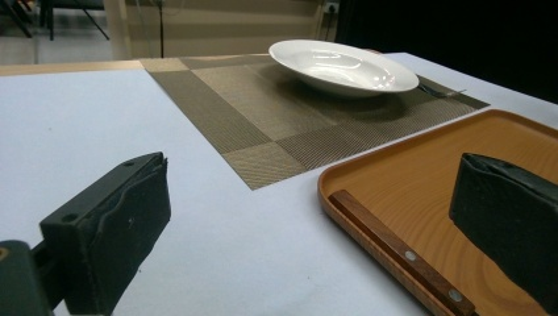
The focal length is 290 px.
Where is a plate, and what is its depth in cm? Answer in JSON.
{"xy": [345, 70], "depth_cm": 47.0}
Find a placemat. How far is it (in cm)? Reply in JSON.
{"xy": [282, 128], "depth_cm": 29.6}
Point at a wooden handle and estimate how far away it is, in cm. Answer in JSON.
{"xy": [423, 273], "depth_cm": 15.4}
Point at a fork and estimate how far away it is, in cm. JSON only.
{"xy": [436, 94], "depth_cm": 46.8}
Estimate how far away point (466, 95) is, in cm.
48.9
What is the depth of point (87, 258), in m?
0.056
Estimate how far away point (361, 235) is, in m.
0.171
